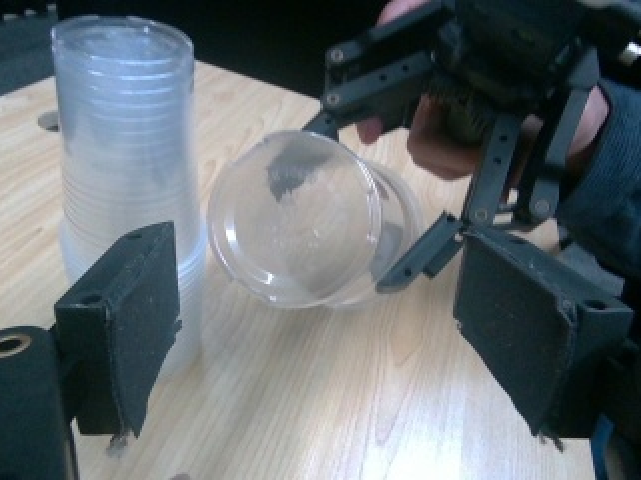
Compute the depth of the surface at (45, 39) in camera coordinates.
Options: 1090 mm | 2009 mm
2009 mm
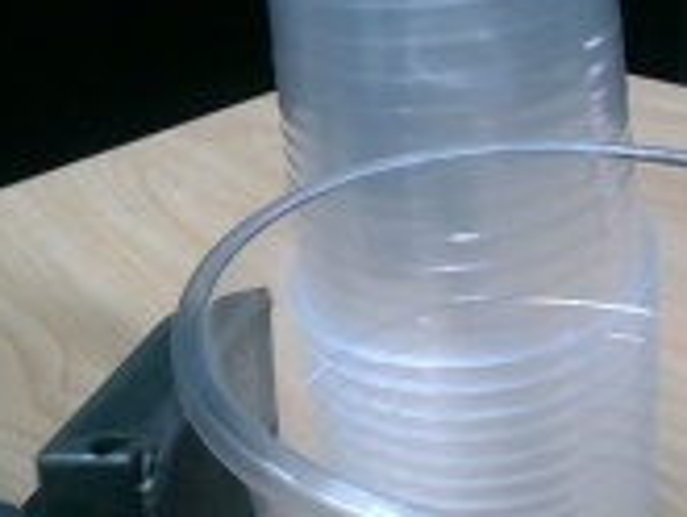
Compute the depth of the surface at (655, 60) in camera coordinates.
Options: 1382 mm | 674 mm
1382 mm
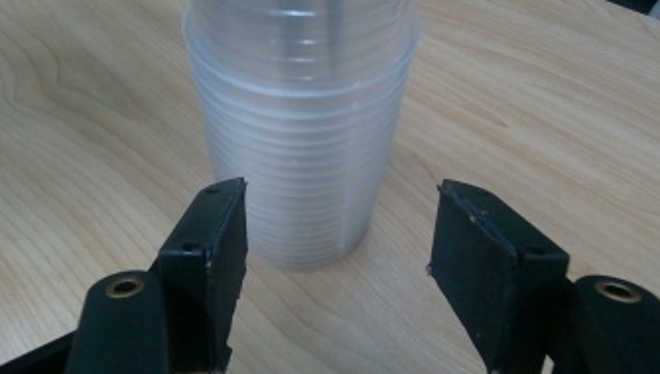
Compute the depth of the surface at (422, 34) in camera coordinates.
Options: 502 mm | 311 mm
311 mm
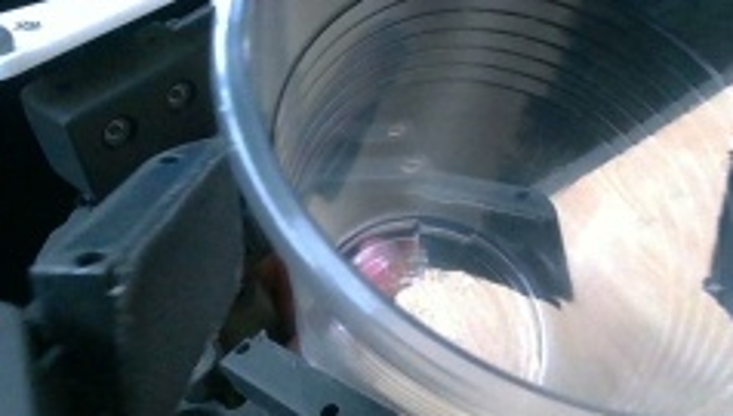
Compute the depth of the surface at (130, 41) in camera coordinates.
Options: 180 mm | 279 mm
180 mm
